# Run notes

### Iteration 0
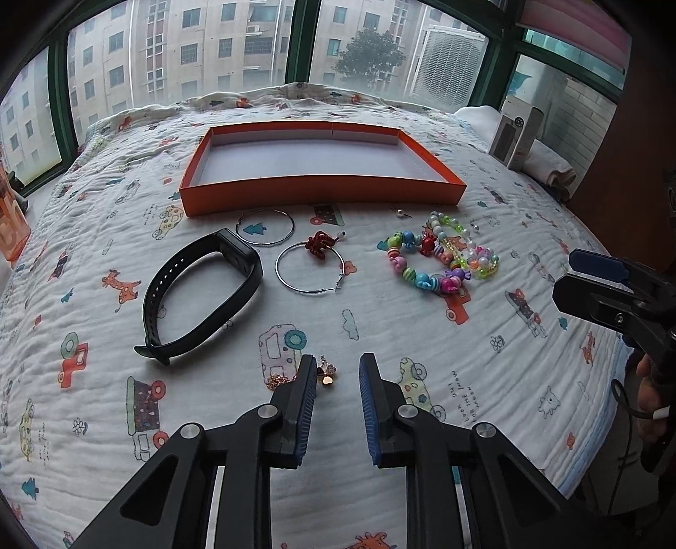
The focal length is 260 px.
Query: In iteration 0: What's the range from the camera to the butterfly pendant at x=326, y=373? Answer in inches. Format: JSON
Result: {"value_in": 5.4}
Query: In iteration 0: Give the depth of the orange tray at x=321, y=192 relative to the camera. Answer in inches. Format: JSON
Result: {"value_in": 8.9}

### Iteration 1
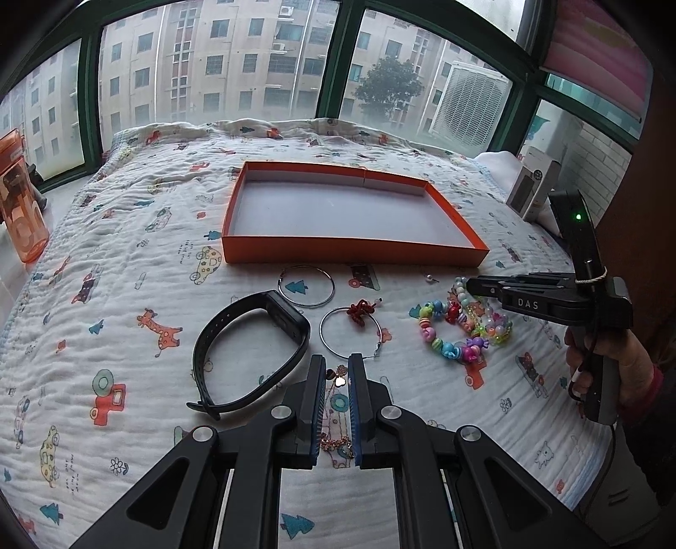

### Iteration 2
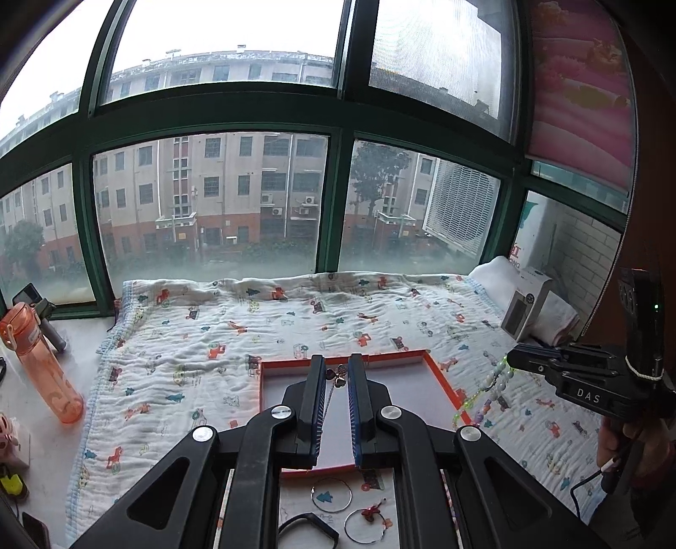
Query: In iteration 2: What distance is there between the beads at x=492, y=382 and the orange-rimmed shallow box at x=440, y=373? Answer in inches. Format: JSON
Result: {"value_in": 7.6}

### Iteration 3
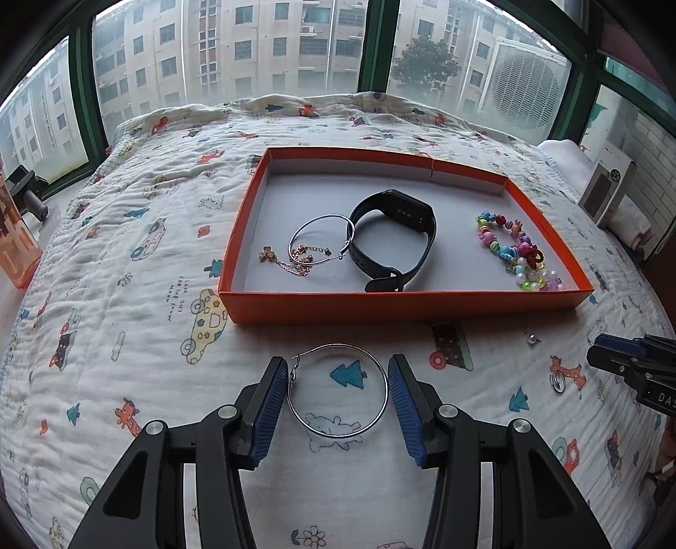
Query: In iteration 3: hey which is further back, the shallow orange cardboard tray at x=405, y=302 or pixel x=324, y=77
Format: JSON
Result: {"value": "pixel x=324, y=77"}
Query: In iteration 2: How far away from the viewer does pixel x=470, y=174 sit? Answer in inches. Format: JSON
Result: {"value_in": 26.4}

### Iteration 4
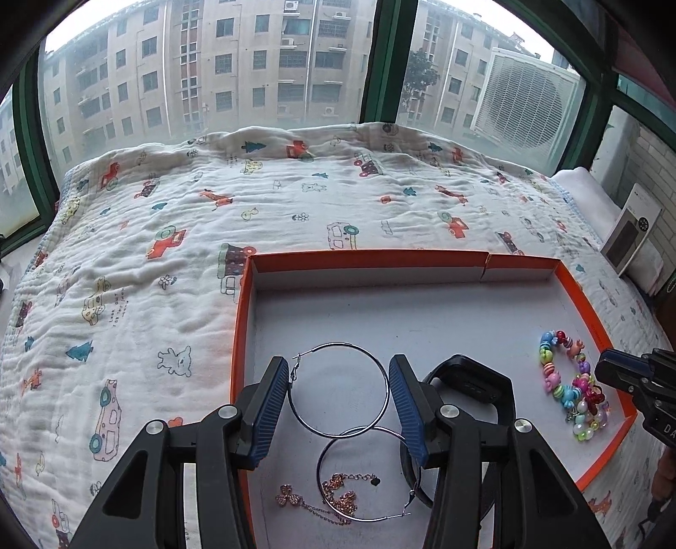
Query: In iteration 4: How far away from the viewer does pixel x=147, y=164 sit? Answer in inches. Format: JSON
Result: {"value_in": 9.7}

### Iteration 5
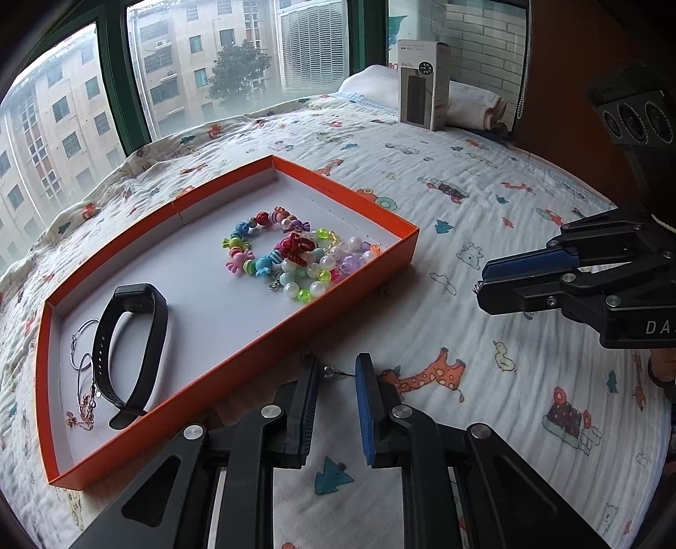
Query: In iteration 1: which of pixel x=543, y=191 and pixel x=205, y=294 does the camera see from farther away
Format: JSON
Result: {"value": "pixel x=543, y=191"}
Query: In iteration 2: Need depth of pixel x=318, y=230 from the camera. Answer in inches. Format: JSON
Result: {"value_in": 24.3}
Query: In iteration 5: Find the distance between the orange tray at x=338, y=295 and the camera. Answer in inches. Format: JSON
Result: {"value_in": 5.2}
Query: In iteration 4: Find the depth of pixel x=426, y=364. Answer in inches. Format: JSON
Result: {"value_in": 5.9}
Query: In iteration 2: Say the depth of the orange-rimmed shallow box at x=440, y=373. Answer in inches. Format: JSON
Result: {"value_in": 16.4}
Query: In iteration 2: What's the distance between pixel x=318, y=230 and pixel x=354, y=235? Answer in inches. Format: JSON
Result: {"value_in": 3.8}
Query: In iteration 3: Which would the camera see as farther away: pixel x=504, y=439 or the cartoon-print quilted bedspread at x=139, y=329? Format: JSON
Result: {"value": "cartoon-print quilted bedspread at x=139, y=329"}
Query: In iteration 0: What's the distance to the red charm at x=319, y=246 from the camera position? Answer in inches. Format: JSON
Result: {"value_in": 7.5}
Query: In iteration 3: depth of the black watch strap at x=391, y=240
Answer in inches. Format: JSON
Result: {"value_in": 7.8}
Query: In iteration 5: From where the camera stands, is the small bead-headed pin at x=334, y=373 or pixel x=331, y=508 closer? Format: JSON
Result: {"value": "pixel x=331, y=508"}
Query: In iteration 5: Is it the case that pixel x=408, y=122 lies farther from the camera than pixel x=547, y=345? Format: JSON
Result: {"value": true}
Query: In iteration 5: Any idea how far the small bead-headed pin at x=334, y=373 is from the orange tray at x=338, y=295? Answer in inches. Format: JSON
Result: {"value_in": 1.5}
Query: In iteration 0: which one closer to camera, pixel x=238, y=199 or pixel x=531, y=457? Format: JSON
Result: {"value": "pixel x=531, y=457"}
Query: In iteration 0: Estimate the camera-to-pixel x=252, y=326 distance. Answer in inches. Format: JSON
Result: {"value_in": 5.9}
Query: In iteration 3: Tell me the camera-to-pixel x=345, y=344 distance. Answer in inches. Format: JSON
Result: {"value_in": 5.6}
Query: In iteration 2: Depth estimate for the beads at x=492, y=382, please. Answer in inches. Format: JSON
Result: {"value_in": 9.1}
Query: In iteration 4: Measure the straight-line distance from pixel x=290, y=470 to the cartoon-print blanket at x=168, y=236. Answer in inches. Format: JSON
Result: {"value_in": 8.3}
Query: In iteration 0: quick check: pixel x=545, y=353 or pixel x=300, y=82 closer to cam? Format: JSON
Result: {"value": "pixel x=545, y=353"}
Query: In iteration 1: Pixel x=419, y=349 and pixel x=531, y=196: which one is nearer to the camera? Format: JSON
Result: {"value": "pixel x=419, y=349"}
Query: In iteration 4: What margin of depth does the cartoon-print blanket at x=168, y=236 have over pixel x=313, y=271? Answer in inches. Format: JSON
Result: {"value_in": 1.0}
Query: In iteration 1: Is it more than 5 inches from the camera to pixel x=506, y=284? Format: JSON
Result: {"value": true}
